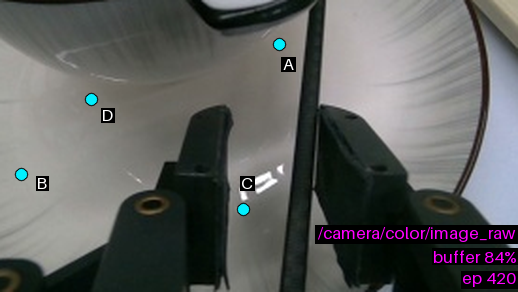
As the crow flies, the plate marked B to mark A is 100 millimeters.
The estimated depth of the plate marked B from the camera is 129 millimeters.
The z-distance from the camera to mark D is 143 millimeters.
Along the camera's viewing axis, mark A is 151 millimeters out.
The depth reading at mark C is 126 millimeters.
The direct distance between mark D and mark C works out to 69 millimeters.
